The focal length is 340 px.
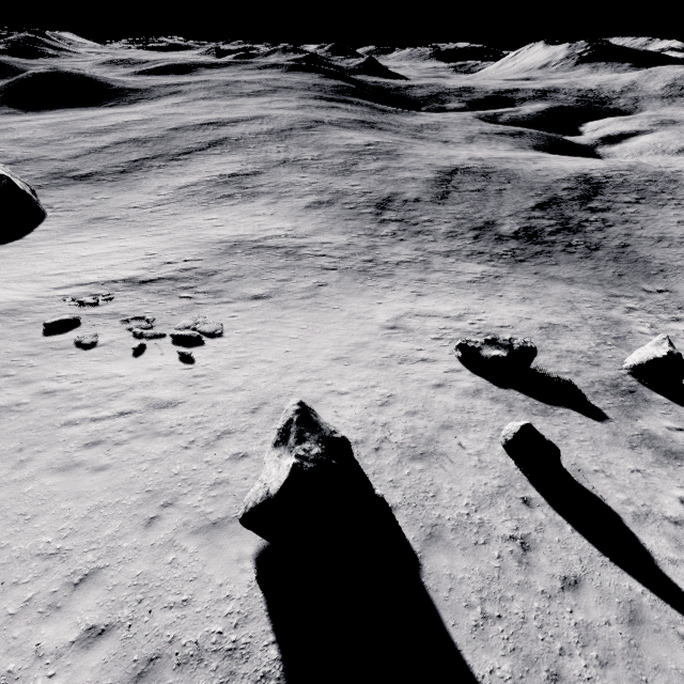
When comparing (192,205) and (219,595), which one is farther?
(192,205)

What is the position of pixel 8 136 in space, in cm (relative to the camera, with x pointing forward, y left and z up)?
(7356, 7184, 4425)

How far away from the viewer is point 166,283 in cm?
2102

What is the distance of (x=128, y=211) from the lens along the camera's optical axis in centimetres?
3988

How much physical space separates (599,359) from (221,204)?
127 feet

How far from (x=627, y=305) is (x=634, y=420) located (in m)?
17.9

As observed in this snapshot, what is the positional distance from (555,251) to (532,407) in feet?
86.0

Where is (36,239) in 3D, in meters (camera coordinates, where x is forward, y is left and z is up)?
(30.80, 27.48, 9.19)

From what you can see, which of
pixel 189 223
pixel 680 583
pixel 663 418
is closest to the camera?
pixel 680 583

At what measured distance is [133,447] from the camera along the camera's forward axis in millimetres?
9297

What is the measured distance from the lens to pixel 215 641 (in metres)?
5.87

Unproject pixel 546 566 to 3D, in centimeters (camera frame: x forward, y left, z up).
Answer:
(755, -452, -497)

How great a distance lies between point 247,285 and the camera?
70.6 feet

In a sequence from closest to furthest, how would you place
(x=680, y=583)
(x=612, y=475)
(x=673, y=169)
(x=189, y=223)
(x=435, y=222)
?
(x=680, y=583) → (x=612, y=475) → (x=189, y=223) → (x=435, y=222) → (x=673, y=169)

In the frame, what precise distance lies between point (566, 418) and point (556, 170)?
2128 inches

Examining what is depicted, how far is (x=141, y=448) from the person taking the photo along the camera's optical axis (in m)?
9.29

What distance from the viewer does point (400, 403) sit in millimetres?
12414

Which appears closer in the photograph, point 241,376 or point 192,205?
point 241,376

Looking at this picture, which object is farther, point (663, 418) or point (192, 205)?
point (192, 205)

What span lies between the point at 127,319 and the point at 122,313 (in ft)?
3.67

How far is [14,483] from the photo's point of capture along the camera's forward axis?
8086mm

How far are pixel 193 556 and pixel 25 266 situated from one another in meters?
26.1

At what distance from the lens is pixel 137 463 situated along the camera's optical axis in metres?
8.85
